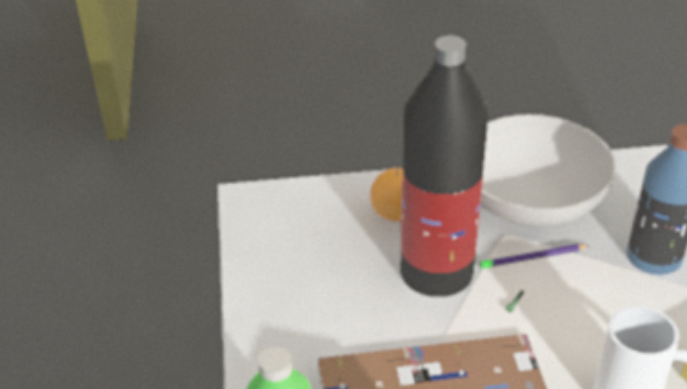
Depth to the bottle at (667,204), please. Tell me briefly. It's about 44.2 inches away.
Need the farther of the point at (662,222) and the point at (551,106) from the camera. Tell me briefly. That's the point at (551,106).
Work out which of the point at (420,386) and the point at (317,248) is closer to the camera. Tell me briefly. The point at (420,386) is closer.
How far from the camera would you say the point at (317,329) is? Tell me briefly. I'd estimate 44.6 inches.
